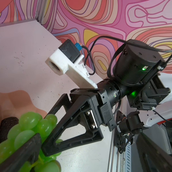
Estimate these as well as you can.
Query: Do I correct left or right to get aligned with the grapes at (30, 129)?
Result: The answer is left.
Query: Project the fingertip-to-grapes at (30, 129) vector onto the approach axis: how long is it, in inches?
Result: Around 0.3 inches forward.
